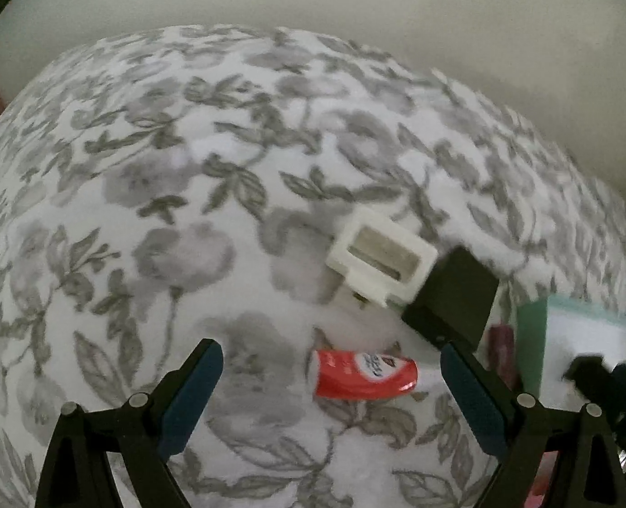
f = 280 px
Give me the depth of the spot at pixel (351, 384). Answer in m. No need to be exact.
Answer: The depth is 0.12 metres.
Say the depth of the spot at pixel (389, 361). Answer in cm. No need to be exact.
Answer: It's roughly 13 centimetres from the lens.
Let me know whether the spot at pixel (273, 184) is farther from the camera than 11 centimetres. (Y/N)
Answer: Y
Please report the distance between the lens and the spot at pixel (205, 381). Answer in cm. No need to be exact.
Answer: Estimated at 9 centimetres.
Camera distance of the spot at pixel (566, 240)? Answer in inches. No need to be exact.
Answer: Close to 8 inches.
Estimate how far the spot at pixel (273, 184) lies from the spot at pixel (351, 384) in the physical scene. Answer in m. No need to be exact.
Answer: I get 0.13 metres.
